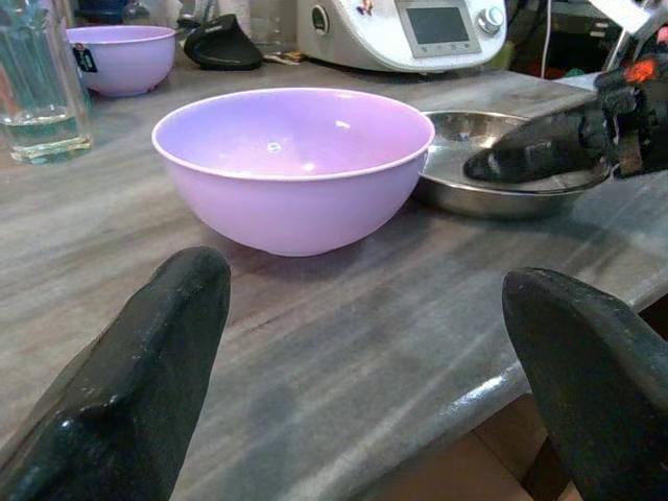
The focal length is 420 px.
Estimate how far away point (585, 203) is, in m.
0.290
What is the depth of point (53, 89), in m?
0.321
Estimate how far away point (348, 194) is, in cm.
17.2
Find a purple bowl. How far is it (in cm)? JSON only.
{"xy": [297, 163], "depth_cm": 27.4}
